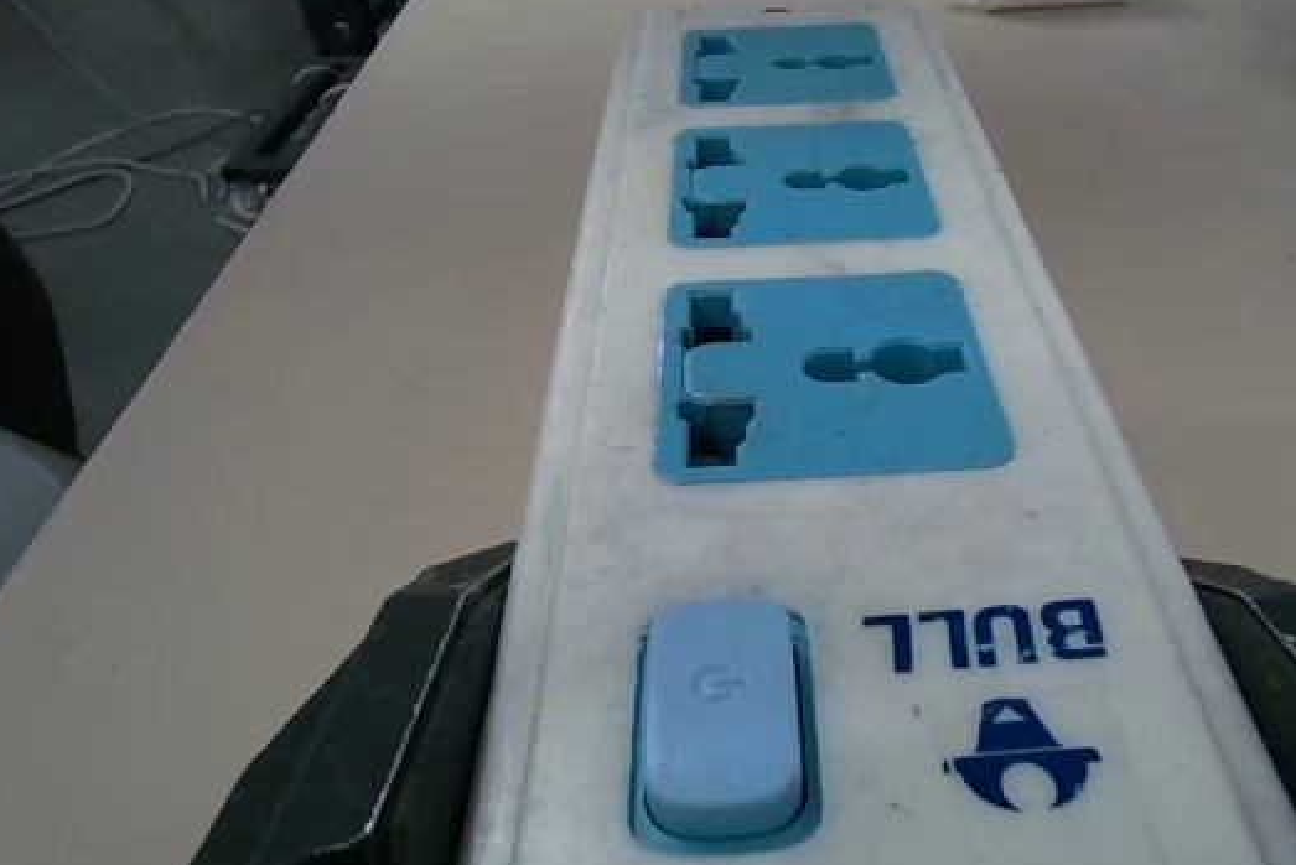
Query: Can you tell how far the power strip at x=851, y=571 is from the camera? Round it.
Result: 3 in
